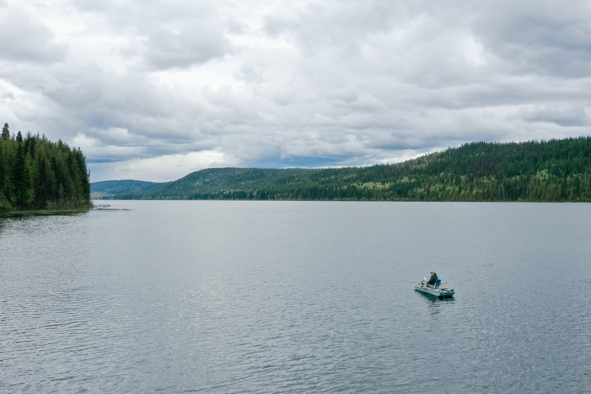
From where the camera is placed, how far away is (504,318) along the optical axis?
3865cm

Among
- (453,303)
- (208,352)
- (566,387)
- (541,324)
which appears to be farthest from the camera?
(453,303)

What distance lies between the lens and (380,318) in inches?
1526

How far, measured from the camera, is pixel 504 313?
40.2 m

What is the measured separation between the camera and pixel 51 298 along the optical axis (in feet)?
144

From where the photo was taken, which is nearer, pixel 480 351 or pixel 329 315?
pixel 480 351

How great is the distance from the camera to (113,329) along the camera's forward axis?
34557 millimetres

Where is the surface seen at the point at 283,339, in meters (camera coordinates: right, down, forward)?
(-0.87, 10.31, 32.79)

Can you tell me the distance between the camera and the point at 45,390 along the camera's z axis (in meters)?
24.2

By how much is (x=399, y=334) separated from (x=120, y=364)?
64.6ft

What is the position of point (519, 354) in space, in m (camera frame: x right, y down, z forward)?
(14.95, 10.49, 30.27)

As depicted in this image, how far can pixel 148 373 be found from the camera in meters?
26.8

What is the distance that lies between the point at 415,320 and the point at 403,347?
746 centimetres

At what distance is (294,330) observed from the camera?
34.9m

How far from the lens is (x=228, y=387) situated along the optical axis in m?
25.0

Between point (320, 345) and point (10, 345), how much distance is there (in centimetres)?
2111

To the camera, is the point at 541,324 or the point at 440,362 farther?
the point at 541,324

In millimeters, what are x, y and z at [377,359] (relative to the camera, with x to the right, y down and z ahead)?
(5300, 10466, 29197)

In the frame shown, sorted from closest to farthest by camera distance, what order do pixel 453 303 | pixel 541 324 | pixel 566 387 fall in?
1. pixel 566 387
2. pixel 541 324
3. pixel 453 303

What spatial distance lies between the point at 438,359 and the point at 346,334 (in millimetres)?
7222

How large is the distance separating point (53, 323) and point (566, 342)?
126 ft

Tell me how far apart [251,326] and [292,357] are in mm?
7495
